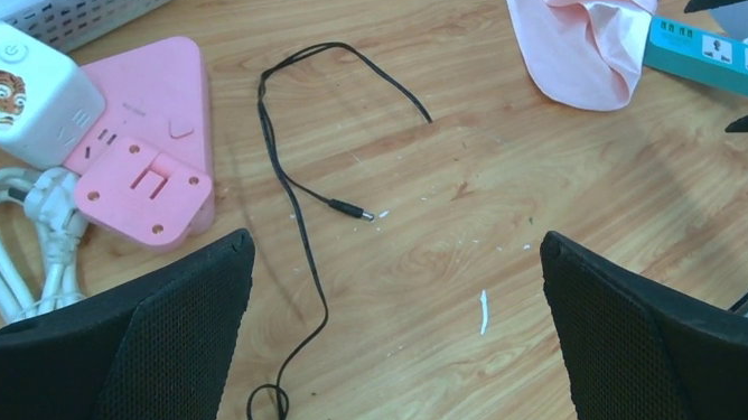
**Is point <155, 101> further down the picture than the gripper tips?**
No.

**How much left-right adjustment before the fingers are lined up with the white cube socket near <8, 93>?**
Approximately 19.9 cm left.

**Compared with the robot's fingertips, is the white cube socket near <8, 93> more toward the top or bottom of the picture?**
The white cube socket near <8, 93> is closer to the top edge than the robot's fingertips.

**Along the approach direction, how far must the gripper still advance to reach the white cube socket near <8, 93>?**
10.3 cm from the fingertips.

